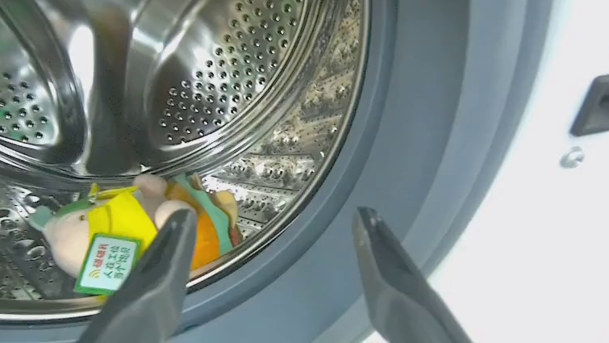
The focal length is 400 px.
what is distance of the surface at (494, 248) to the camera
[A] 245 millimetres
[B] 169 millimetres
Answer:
B
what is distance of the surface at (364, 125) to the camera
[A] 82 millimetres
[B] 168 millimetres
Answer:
B
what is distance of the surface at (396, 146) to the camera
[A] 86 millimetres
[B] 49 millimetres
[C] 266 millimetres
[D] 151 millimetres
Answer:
D
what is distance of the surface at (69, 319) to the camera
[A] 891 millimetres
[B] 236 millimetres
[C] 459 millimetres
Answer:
B
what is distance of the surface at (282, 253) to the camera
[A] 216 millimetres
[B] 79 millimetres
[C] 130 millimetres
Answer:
A
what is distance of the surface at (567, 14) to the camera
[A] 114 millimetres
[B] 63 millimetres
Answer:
A
